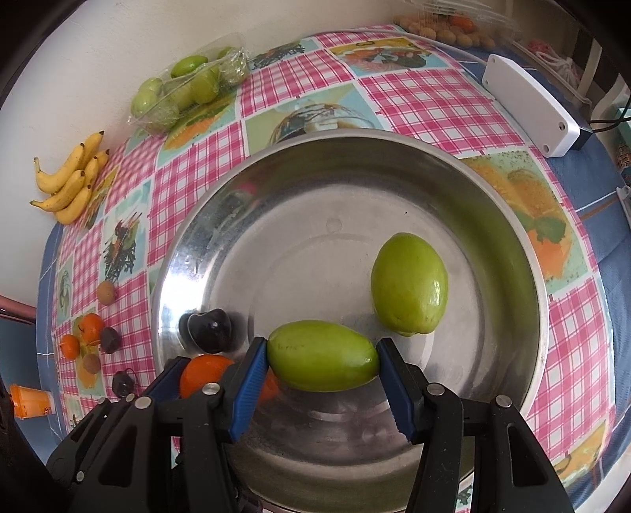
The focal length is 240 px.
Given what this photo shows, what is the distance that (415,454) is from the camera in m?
0.108

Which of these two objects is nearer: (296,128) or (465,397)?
(465,397)

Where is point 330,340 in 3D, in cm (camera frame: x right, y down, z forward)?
(0.5, 2.8, 10.8)

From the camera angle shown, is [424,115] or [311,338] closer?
[311,338]

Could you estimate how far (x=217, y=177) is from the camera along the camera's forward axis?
0.625 ft

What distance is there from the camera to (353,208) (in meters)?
0.152

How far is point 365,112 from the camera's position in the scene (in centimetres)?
17.1

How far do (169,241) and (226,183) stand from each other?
0.093 m

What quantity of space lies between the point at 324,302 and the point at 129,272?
0.698 feet

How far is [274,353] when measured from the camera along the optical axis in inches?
4.43

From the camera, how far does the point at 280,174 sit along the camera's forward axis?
15.1 cm

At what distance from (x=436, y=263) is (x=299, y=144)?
4.26 inches

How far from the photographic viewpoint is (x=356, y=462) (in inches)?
4.58

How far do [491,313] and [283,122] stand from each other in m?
0.224

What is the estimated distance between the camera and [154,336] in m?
0.131

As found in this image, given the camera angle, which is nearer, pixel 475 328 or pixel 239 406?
pixel 239 406

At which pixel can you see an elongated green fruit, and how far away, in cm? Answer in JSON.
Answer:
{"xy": [323, 356], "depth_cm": 10.5}

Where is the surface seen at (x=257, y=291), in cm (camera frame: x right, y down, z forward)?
(-4.1, 0.9, 15.7)
